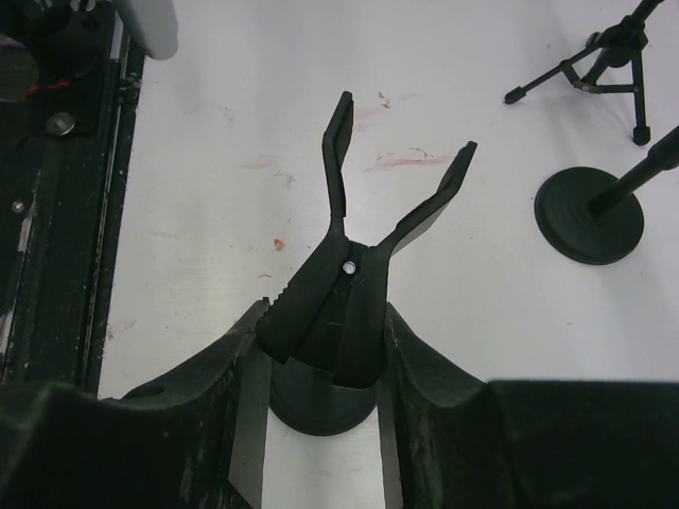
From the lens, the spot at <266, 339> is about 5 inches away.
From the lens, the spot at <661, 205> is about 18 inches away.
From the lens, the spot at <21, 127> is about 18 inches away.
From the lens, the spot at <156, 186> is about 17 inches away.
